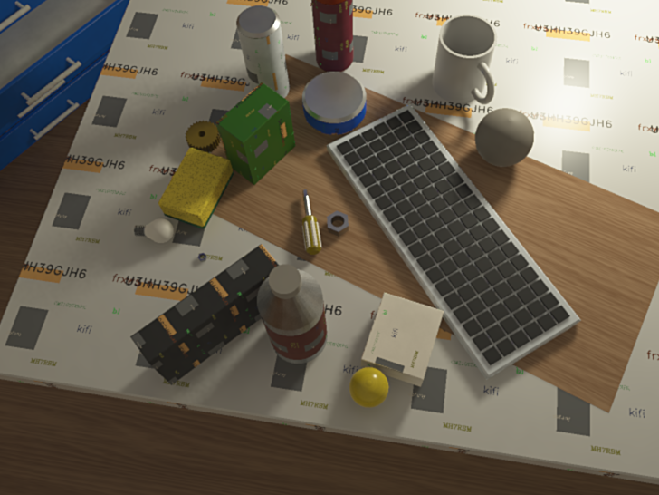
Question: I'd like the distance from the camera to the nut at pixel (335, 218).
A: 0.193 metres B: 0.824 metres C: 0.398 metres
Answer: B

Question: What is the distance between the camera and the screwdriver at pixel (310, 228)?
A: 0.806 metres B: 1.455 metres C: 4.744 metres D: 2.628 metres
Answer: A

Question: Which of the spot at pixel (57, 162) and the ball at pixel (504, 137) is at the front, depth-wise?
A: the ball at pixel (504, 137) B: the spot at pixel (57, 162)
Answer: A

